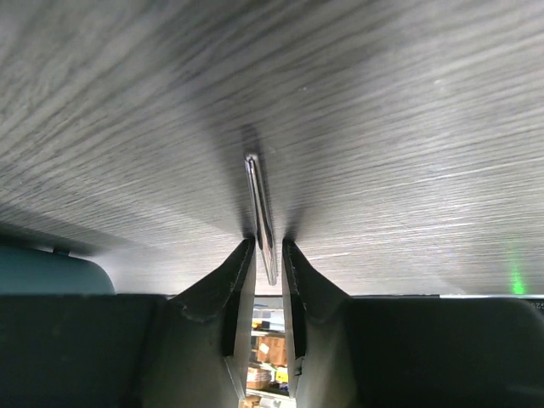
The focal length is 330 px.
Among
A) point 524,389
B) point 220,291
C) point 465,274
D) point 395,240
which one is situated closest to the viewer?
point 524,389

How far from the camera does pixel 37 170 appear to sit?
92mm

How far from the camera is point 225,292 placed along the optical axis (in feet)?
0.28

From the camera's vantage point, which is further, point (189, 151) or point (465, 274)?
point (465, 274)

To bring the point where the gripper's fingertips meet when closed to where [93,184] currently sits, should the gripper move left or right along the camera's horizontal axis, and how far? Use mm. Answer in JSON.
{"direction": "left", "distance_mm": 51}

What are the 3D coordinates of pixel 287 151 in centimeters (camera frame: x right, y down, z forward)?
(0.3, -1.1, 7.3)

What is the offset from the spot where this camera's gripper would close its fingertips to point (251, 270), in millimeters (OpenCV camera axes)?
(-5, 5, -35)

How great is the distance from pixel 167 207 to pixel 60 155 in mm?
38

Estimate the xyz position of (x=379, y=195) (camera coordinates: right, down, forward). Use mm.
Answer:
(29, -2, 92)

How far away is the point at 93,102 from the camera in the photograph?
0.201 ft

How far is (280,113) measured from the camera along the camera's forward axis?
2.39 inches

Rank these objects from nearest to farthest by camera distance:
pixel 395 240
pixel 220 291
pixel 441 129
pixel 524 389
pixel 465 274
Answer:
pixel 524 389
pixel 441 129
pixel 220 291
pixel 395 240
pixel 465 274

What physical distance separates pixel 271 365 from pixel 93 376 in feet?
13.24

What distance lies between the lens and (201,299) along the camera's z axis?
0.08 metres

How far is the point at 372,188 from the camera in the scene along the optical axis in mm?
88

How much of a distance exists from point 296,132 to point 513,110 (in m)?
0.04

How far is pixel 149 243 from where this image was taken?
169mm

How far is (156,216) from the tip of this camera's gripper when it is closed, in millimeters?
50

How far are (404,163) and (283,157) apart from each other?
2.7 cm

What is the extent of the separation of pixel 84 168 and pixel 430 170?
0.289 feet

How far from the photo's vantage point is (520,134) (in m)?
0.06

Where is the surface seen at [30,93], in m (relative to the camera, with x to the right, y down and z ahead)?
(-0.045, -0.020, 0.060)

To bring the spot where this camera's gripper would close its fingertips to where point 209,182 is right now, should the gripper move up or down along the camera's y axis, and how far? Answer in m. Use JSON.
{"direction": "up", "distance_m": 0.024}

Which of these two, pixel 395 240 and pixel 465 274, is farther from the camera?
pixel 465 274

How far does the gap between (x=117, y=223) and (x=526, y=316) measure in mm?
137

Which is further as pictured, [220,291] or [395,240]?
[395,240]

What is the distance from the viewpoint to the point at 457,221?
0.11m
